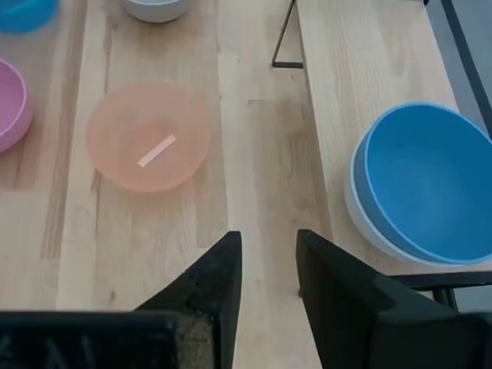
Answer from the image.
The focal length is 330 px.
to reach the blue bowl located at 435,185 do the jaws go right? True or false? True
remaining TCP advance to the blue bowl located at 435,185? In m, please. ~0.227 m
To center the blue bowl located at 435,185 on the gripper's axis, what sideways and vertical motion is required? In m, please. Right by 0.198 m; down by 0.063 m
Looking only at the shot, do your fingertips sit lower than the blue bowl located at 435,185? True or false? True
